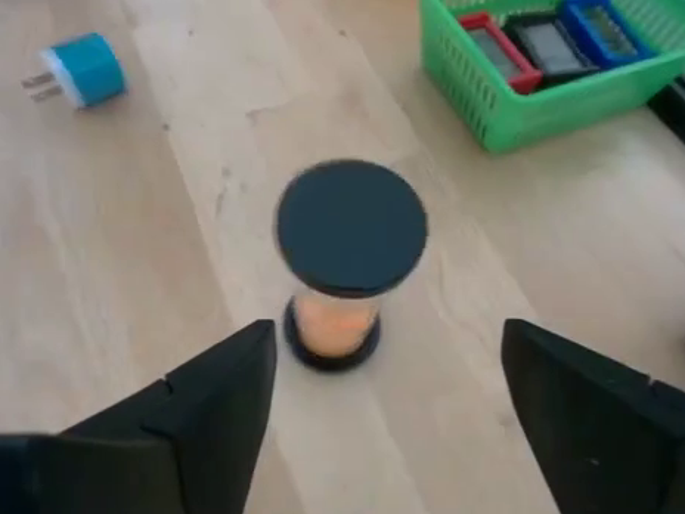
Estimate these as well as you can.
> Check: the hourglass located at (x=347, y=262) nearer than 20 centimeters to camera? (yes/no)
Yes.
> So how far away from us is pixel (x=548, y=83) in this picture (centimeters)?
28.4 centimeters.
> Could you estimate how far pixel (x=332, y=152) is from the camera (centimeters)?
28.2 centimeters.
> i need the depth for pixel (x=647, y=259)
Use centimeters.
26.1 centimeters.
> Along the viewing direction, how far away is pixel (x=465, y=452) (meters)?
0.207 meters.
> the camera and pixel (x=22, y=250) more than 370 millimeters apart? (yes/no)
No.
